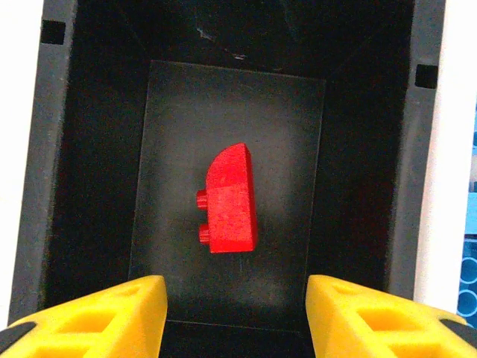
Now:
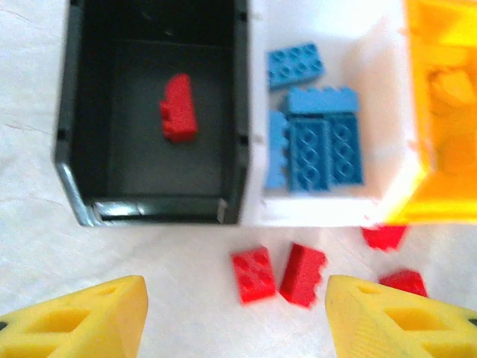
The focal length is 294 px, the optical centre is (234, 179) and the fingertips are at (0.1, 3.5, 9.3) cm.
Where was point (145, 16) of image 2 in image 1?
[203, 33]
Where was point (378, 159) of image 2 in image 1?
out of view
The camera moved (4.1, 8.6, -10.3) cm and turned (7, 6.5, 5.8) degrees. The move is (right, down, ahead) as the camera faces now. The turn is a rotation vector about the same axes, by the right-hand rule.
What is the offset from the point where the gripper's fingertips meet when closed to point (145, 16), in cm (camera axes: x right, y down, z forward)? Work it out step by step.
Match in image 1: (203, 33)
Lens distortion: small
With the camera's turn undone = (203, 33) rotated by (-7, -6.5, -5.8) degrees = (159, 78)
Shift in y = 78 − 16 = 62 px
Pixels from centre = 78 − 179 = -101 px
Depth = (focal length × move down − pixels from centre × move ahead) ÷ shift = (294 × 8.6 − (-101) × (-10.3)) ÷ 62 = (2528.4 − 1040.3) ÷ 62 = 1488.1 ÷ 62 = 24.0 cm
Right of the camera ≈ -7.3 cm
Down from the camera ≈ -13.6 cm
From the fingertips = (right, down, depth) − fingertips = (-7.3, -13.6, 24.0) − (0.1, 3.5, 9.3) = (-7.4, -17.1, 14.7) cm
Between the fingers? no
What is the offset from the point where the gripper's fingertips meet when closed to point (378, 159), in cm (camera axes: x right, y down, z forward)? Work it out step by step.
Match in image 1: out of view, so can't triangulate
Depth ≈ 23.8 cm
Right of the camera = (x − centre x) × depth ÷ focal length = (378 − 234) × 23.8 ÷ 294 = 11.7 cm
Down from the camera = (y − centre y) × depth ÷ focal length = (159 − 179) × 23.8 ÷ 294 = -1.6 cm
From the fingertips = (right, down, depth) − fingertips = (11.7, -1.6, 23.8) − (0.1, 3.5, 9.3) = (11.6, -5.1, 14.5) cm
Between the fingers? no
